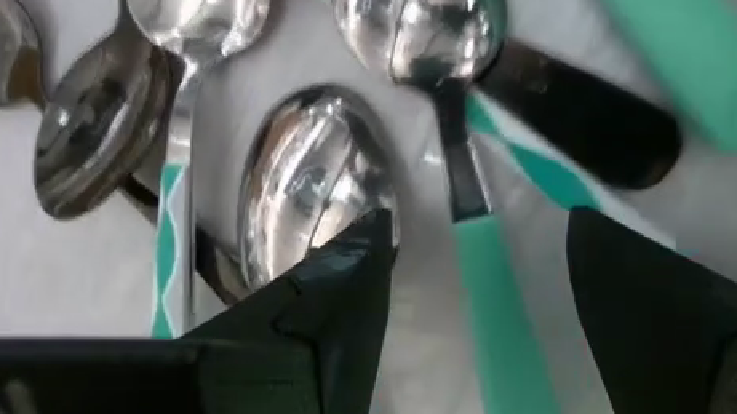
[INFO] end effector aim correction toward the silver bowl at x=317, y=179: 0.03 meters to the left, then 0.01 meters up
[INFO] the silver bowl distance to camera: 0.12 meters
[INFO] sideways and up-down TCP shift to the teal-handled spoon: 0.00 meters to the right, then 0.01 meters down
